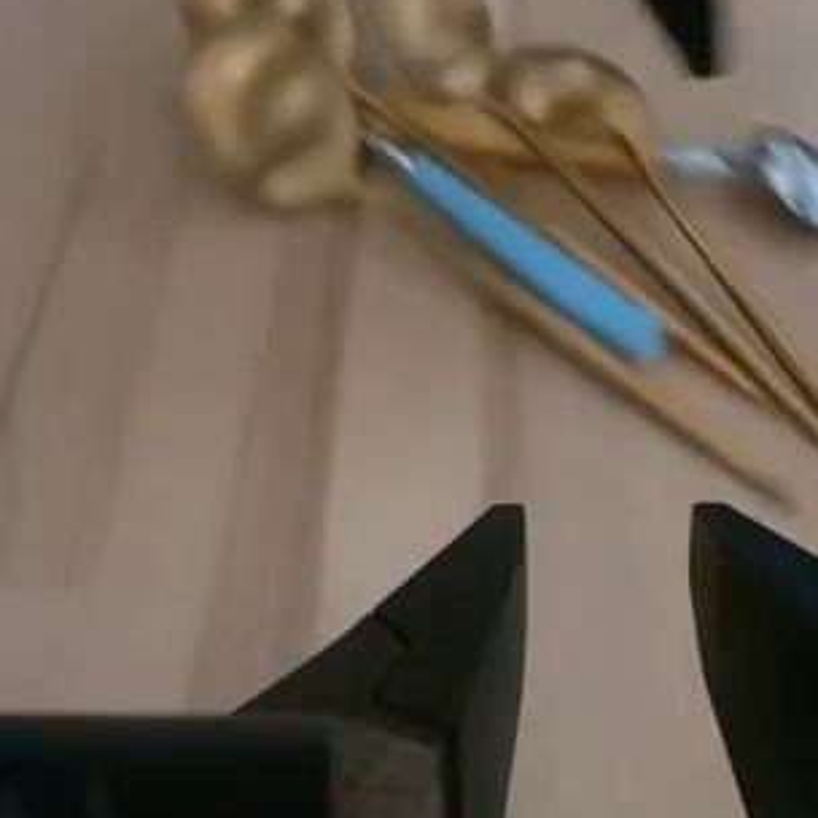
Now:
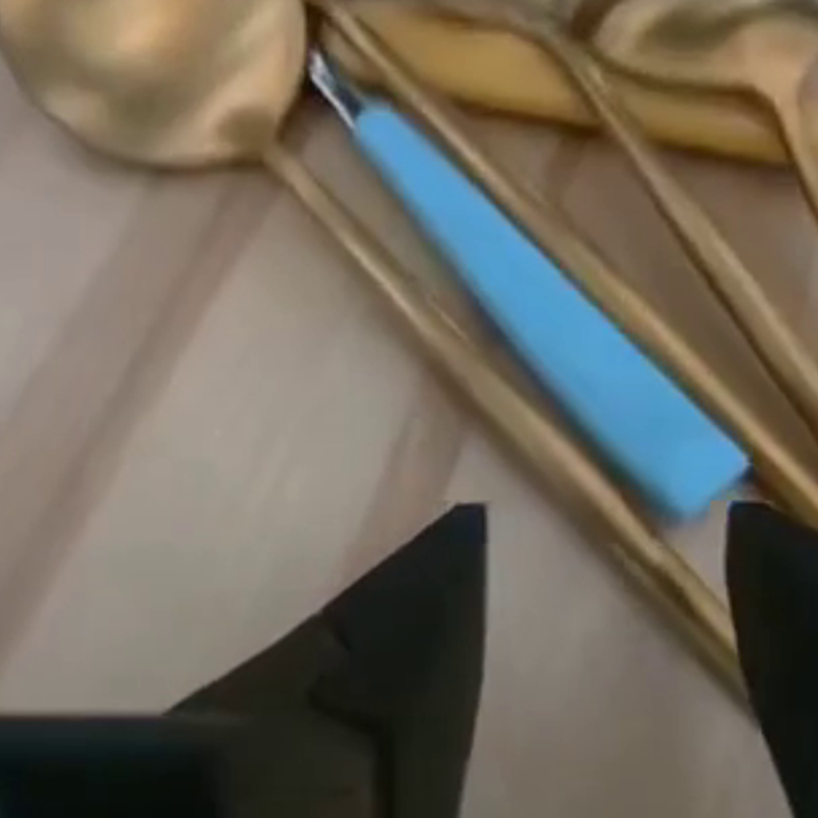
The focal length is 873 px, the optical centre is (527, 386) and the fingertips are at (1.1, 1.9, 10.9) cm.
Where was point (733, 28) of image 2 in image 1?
[595, 95]
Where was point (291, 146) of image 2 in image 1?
[367, 187]
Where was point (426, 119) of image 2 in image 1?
[446, 163]
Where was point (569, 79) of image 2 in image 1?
[514, 131]
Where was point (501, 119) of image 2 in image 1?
[483, 160]
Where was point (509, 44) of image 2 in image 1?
[475, 113]
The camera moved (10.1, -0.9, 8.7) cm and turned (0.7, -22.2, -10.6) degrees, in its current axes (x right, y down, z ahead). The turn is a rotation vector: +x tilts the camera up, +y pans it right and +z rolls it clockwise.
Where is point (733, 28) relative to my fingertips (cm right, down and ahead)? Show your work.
In image 1: (595, 95)
Lens distortion: small
Corrected for the turn = (595, 95) rotated by (-0.7, 22.2, 10.6) degrees = (1024, 124)
Disparity in x = 1024 - 733 = 291 px
Pixels from centre = 1024 - 527 = 497 px
Depth = (focal length * move right - pixels from centre * move ahead) / disparity = (873 * 10.1 - 497 * 8.7) / 291 = (8817.3 - 4323.9) / 291 = 4493.4 / 291 = 15.4 cm
Right of the camera = (x - centre x) * depth / focal length = (733 - 527) * 15.4 / 873 = 3.6 cm
Down from the camera = (y - centre y) * depth / focal length = (28 - 386) * 15.4 / 873 = -6.3 cm
Offset = (right, down, depth) - fingertips = (3.6, -6.3, 15.4) - (1.1, 1.9, 10.9) = (2.5, -8.2, 4.5) cm
Between the fingers? no
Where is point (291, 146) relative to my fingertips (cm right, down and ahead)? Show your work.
In image 1: (367, 187)
Lens distortion: small
Corrected for the turn = (367, 187) rotated by (-0.7, 22.2, 10.6) degrees = (747, 201)
Disparity in x = 747 - 291 = 456 px
Pixels from centre = 747 - 527 = 220 px
Depth = (focal length * move right - pixels from centre * move ahead) / disparity = (873 * 10.1 - 220 * 8.7) / 456 = (8817.3 - 1914) / 456 = 6903.3 / 456 = 15.1 cm
Right of the camera = (x - centre x) * depth / focal length = (291 - 527) * 15.1 / 873 = -4.1 cm
Down from the camera = (y - centre y) * depth / focal length = (146 - 386) * 15.1 / 873 = -4.2 cm
Offset = (right, down, depth) - fingertips = (-4.1, -4.2, 15.1) - (1.1, 1.9, 10.9) = (-5.2, -6.1, 4.2) cm
Between the fingers? no
